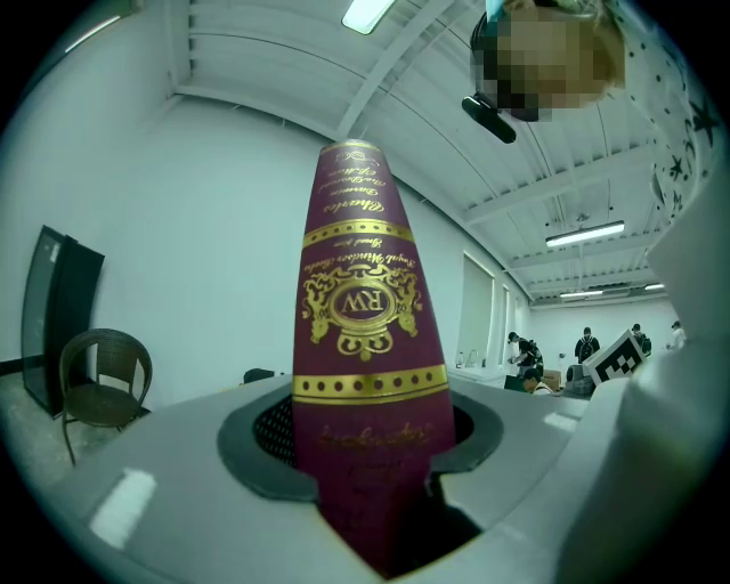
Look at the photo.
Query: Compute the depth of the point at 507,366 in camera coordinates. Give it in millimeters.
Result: approx. 3123 mm
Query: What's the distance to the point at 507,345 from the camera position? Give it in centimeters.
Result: approx. 313 cm
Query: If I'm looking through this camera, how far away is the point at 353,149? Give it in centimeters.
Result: approx. 11 cm
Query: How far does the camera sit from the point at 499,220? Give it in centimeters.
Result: approx. 199 cm
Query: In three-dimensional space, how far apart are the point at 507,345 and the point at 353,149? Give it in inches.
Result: approx. 182 in
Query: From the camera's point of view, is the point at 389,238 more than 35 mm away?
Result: yes
